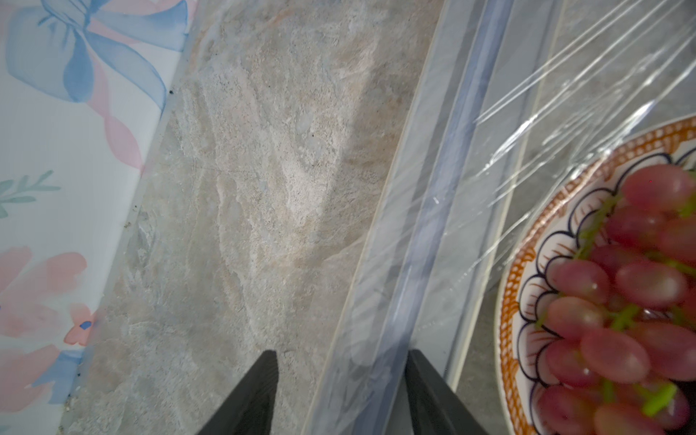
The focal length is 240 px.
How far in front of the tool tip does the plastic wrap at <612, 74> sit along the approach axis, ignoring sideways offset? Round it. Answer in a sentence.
Only counting the approach direction, the plastic wrap at <612, 74> is forward of the fingertip plane by 0.11 m.
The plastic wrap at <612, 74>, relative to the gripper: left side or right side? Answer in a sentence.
The plastic wrap at <612, 74> is positioned to the gripper's right.
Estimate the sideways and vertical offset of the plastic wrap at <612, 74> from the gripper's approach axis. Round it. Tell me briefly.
Go 0.16 m right and 0.10 m up.
